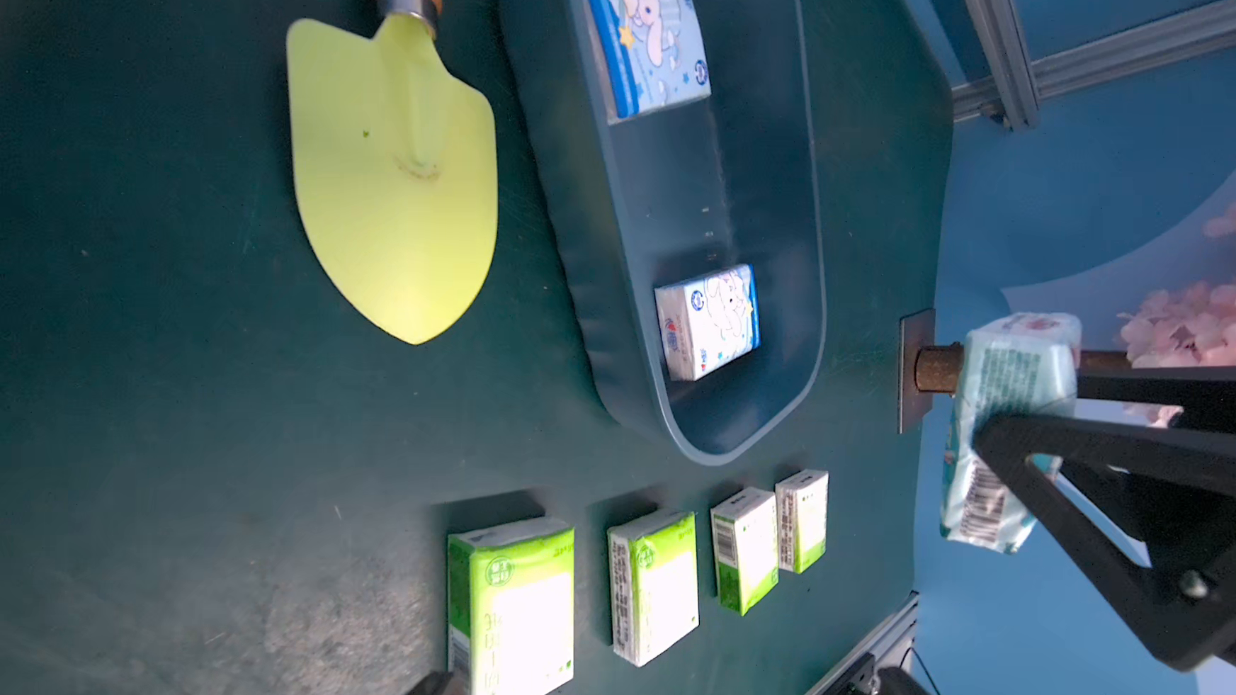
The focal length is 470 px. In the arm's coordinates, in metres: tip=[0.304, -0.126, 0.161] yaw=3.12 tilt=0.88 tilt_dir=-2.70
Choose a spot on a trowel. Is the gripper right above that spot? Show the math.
Trowel: at (391, 188)
Spot straight below the gripper: (405, 501)
Gap right in the picture ≈ -0.001 m
Gap up in the picture ≈ 0.113 m
Picture right, in the arm's axes = (cos(yaw), sin(yaw)) = (cos(3.12), sin(3.12)) = (-1.000, 0.022)
Picture up, in the arm's axes = (-sin(yaw), cos(yaw)) = (-0.022, -1.000)
Move = gap right × picture right + gap up × picture up = -0.001 × (-1.000, 0.022) + 0.113 × (-0.022, -1.000) = (-0.001, -0.113) m
Target = tip + move = (0.304, -0.126) + (-0.001, -0.113) = (0.303, -0.239) m
Distance to move = √((-0.001)² + (-0.113)²) = 0.113 m
Lined up (within 0.02 m)? 0.113 ≥ 0.02, so no
